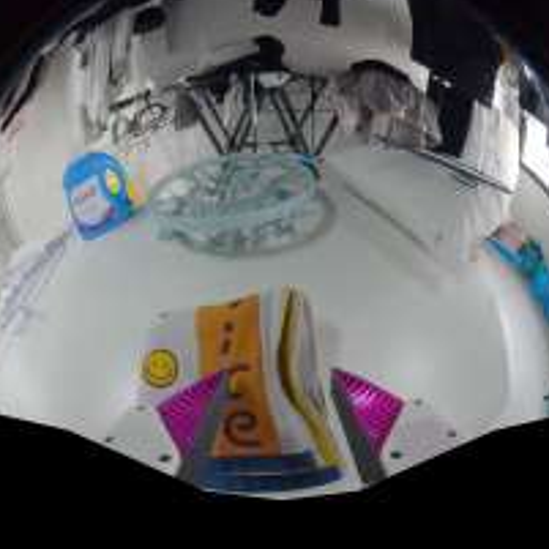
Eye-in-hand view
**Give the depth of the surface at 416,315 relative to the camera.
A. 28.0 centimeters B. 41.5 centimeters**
A

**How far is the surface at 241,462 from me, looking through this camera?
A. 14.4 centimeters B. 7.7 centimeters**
A

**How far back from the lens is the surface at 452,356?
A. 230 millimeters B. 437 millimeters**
A

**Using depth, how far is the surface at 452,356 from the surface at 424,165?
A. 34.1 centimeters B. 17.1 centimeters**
A

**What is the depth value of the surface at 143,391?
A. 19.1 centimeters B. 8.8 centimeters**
A

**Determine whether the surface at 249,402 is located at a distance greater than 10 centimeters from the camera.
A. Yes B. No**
A

